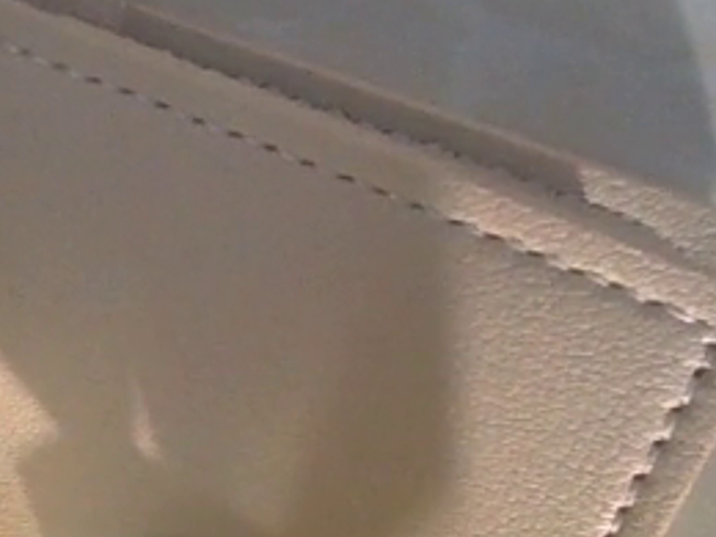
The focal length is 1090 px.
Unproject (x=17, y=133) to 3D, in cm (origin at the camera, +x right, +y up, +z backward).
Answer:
(-2.8, 1.1, -8.8)

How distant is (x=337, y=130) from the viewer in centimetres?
8.0

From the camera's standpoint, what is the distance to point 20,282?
90 millimetres

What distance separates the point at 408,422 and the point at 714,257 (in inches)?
1.07

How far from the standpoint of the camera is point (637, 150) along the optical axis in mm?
93

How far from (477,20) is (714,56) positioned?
0.019m

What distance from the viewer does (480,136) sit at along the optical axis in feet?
0.300

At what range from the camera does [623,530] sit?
82 millimetres

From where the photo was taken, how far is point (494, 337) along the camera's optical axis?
81 mm

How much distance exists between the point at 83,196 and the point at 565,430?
0.042 meters

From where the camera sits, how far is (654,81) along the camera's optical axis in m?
0.092

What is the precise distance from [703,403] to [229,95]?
1.60 inches

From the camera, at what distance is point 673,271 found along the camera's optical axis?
77mm

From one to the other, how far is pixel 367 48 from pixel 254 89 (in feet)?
0.060

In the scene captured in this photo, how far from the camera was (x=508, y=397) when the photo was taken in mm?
81

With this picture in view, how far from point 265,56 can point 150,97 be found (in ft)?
0.058

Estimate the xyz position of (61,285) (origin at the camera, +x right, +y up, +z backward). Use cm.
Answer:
(-2.5, -0.1, -8.9)

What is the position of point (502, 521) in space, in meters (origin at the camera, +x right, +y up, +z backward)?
(0.011, -0.019, -0.084)
